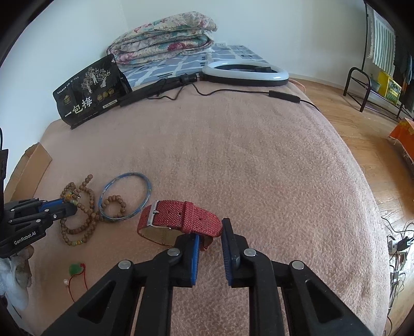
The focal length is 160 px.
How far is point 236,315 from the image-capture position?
83 mm

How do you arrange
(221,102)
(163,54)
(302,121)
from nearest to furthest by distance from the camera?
(302,121)
(221,102)
(163,54)

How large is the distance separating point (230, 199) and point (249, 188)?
0.93 inches

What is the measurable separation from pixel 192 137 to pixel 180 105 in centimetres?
11.6

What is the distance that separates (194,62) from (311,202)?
0.75 meters

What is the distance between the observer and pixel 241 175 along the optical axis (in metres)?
0.17

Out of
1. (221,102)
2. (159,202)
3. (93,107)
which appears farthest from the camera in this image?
(93,107)

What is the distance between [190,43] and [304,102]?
34.69 inches

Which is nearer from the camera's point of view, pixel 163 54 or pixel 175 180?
pixel 175 180

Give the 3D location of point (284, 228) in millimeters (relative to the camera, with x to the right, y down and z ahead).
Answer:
(72, 55, 127)

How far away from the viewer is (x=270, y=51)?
3.663 feet

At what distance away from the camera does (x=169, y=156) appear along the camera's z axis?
20.3cm

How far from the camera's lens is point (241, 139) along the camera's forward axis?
0.21 m

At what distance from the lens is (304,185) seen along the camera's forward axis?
152mm

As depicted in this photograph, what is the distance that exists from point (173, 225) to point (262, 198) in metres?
0.10

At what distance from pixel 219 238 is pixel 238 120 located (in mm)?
178

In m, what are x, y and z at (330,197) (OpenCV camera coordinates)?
(0.138, 0.030, 0.137)

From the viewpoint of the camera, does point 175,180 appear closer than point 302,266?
No

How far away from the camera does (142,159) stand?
207mm

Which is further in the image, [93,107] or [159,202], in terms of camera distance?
[93,107]

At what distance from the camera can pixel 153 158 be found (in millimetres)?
206

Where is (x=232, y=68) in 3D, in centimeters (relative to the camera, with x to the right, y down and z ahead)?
(8.7, -34.6, 47.0)

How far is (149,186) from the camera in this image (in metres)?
0.17
